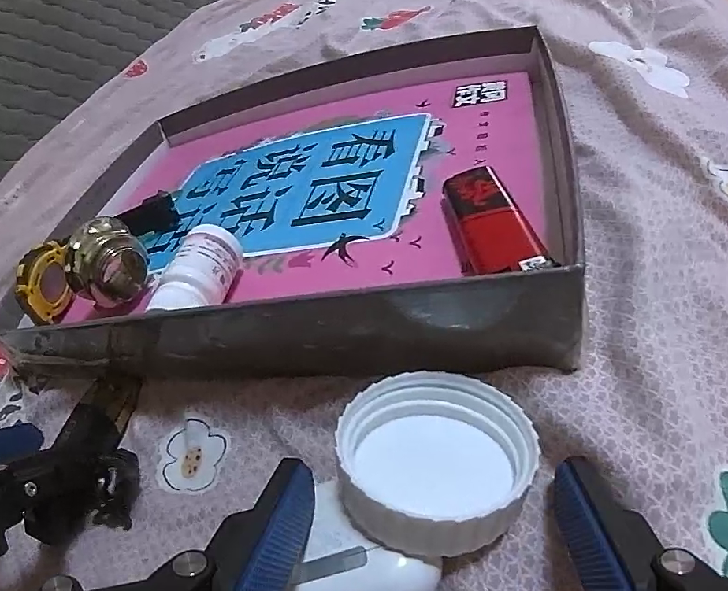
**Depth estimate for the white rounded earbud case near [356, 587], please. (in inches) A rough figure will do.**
4 inches

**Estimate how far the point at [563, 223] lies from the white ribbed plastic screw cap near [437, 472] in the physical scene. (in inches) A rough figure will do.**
4 inches

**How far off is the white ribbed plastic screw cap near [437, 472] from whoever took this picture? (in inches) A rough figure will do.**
4 inches

